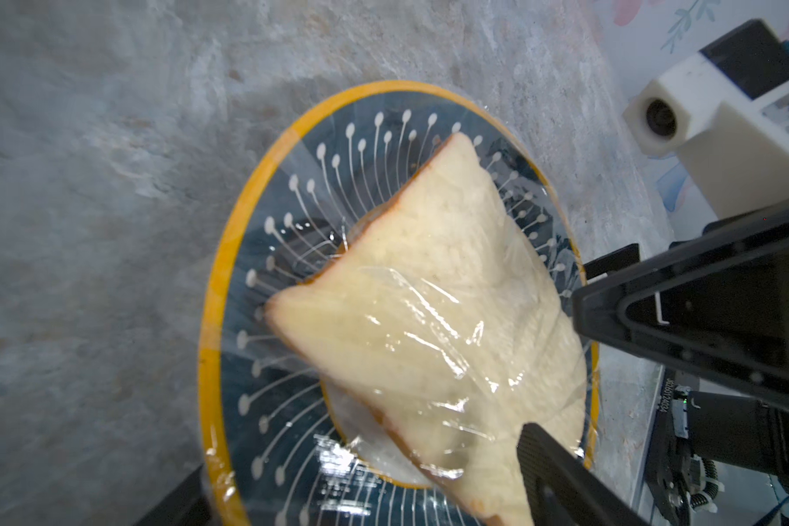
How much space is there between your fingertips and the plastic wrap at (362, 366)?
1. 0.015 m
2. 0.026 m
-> 2. 0.026 m
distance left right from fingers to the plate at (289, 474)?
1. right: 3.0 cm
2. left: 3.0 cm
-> 2. left: 3.0 cm
